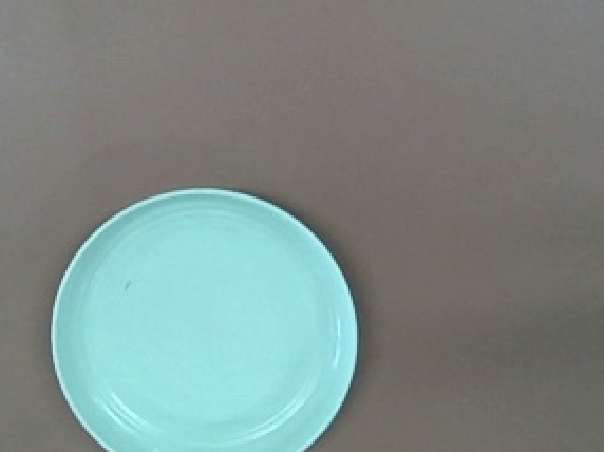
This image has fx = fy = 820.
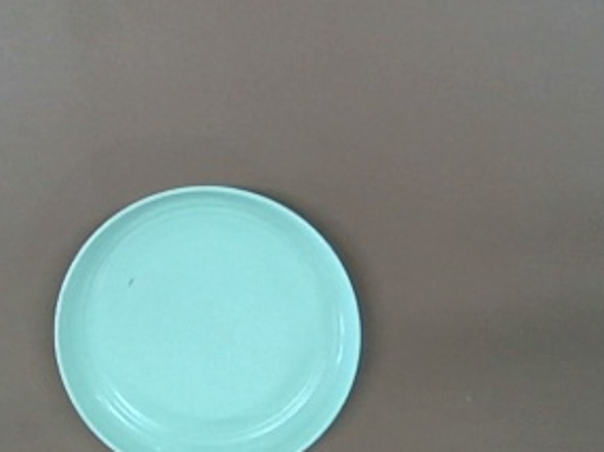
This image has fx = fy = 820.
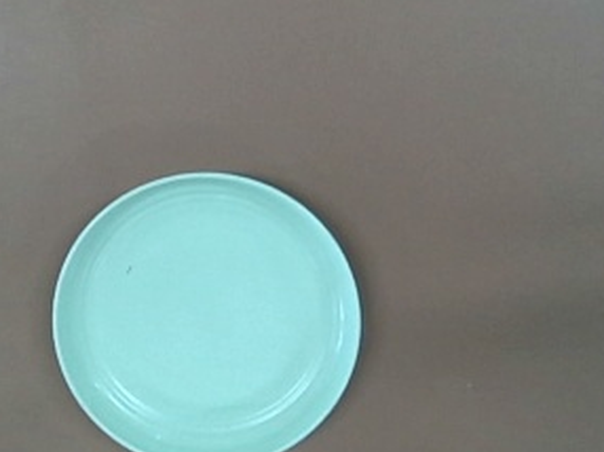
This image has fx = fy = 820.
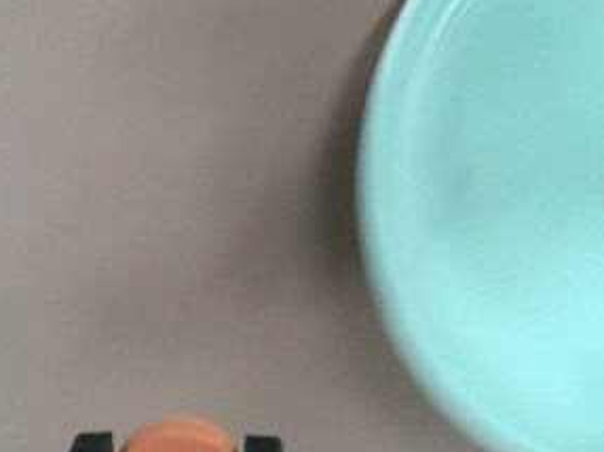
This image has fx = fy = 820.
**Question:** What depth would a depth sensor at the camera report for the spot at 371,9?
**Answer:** approximately 9.6 inches

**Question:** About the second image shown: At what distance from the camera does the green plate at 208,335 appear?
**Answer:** approximately 21.6 inches

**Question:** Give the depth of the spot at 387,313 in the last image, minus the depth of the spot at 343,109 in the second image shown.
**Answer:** -10.7 inches

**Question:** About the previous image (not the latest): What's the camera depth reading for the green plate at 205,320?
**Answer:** approximately 21.5 inches

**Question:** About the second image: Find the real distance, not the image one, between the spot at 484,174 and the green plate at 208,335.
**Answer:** approximately 8.3 inches

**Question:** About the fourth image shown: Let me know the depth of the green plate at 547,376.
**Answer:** approximately 10.6 inches

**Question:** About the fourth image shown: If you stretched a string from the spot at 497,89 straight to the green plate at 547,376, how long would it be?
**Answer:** approximately 3.7 inches

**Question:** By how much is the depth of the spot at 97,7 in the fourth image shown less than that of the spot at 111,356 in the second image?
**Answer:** 12.6 inches

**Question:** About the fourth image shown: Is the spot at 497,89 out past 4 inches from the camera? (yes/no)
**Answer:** yes

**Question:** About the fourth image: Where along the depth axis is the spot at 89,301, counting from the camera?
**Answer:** approximately 9.5 inches

